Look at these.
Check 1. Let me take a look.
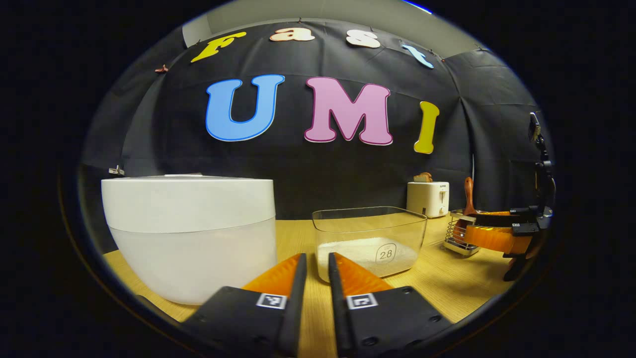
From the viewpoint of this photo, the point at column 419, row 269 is 8.7 inches away.
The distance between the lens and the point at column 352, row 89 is 20.6 inches.
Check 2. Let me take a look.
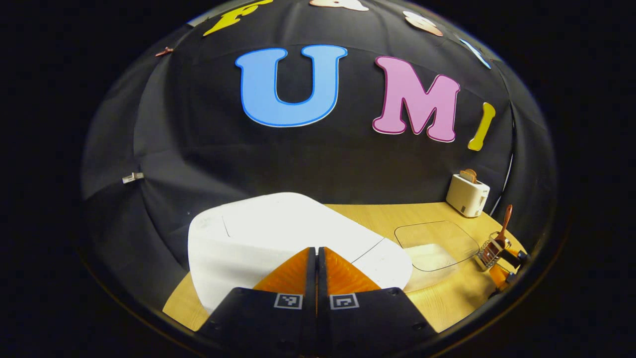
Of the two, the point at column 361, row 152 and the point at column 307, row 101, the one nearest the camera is the point at column 307, row 101.
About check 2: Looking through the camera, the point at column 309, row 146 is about 19.0 inches away.
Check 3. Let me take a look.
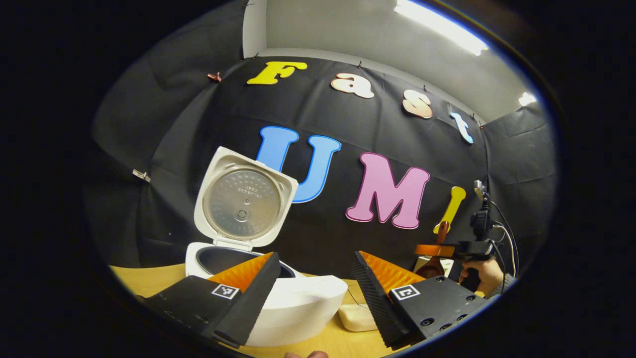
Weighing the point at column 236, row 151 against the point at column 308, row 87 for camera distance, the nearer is the point at column 236, row 151.
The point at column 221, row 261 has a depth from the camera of 10.5 inches.
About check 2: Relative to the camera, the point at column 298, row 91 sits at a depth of 15.2 inches.
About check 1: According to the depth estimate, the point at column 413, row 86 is 21.3 inches from the camera.
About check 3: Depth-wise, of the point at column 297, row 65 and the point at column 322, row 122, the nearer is the point at column 322, row 122.
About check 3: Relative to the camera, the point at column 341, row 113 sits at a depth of 26.5 inches.
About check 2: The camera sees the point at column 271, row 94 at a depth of 15.2 inches.
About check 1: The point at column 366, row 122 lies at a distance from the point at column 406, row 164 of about 10.7 inches.
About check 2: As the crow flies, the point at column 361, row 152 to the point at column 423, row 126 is 9.6 inches.
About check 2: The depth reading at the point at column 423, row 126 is 16.4 inches.
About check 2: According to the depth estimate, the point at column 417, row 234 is 17.5 inches from the camera.
